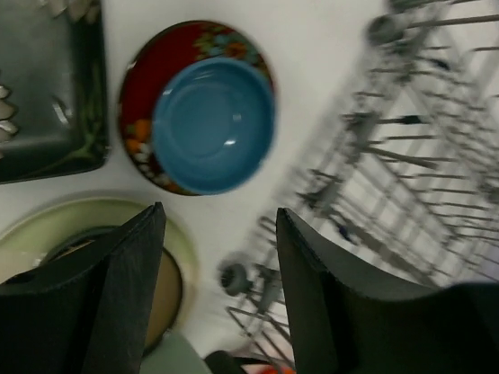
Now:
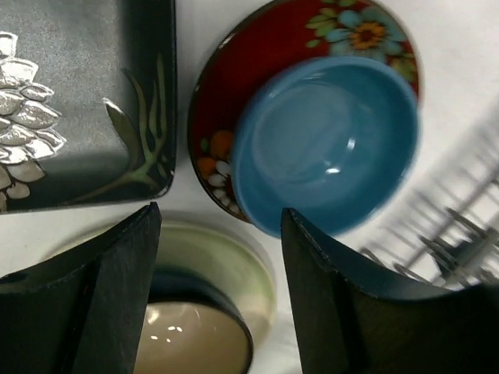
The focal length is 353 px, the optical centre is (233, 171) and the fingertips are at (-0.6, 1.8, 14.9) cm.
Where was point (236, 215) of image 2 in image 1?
[158, 184]
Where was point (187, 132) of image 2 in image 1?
[116, 119]
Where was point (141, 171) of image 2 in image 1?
[83, 149]
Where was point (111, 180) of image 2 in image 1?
[60, 157]
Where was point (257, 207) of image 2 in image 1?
[184, 178]
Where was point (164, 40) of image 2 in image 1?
[97, 53]
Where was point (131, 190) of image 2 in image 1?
[76, 164]
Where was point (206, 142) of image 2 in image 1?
[130, 128]
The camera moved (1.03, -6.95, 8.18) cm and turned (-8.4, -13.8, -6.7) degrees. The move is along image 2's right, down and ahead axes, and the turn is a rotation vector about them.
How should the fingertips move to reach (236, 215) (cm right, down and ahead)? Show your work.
In image 1: (158, 184)
Lens distortion: small
Without the rotation = (158, 184) rotated by (8.4, 13.8, 6.7) degrees = (246, 128)
Parallax in y = 128 - 215 = -87 px
Pixels from centre = 128 - 171 = -43 px
Depth = (focal length · move down - pixels from centre · move ahead) / parallax = (353 · (-6.95) - (-43) · 8.18) / (-87) = (-2453.35 - (-351.74)) / (-87) = -2101.61 / (-87) = 24.2 cm
Right of the camera = (x - centre x) · depth / focal length = (236 - 233) · 24.2 / 353 = 0.2 cm
Down from the camera = (y - centre y) · depth / focal length = (215 - 171) · 24.2 / 353 = 3.0 cm
From the fingertips = (right, down, depth) - fingertips = (0.2, 3.0, 24.2) - (-0.6, 1.8, 14.9) = (0.8, 1.2, 9.3) cm
If I closed now, would that point be between the fingertips? no
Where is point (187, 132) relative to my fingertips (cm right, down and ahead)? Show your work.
In image 1: (116, 119)
Lens distortion: small
Without the rotation = (116, 119) rotated by (8.4, 13.8, 6.7) degrees = (212, 60)
Parallax in y = 60 - 132 = -72 px
Pixels from centre = 60 - 171 = -111 px
Depth = (focal length · move down - pixels from centre · move ahead) / parallax = (353 · (-6.95) - (-111) · 8.18) / (-72) = (-2453.35 - (-907.98)) / (-72) = -1545.37 / (-72) = 21.5 cm
Right of the camera = (x - centre x) · depth / focal length = (187 - 233) · 21.5 / 353 = -2.8 cm
Down from the camera = (y - centre y) · depth / focal length = (132 - 171) · 21.5 / 353 = -2.4 cm
From the fingertips = (right, down, depth) - fingertips = (-2.8, -2.4, 21.5) - (-0.6, 1.8, 14.9) = (-2.2, -4.2, 6.6) cm
If I closed now, would that point be between the fingertips? no
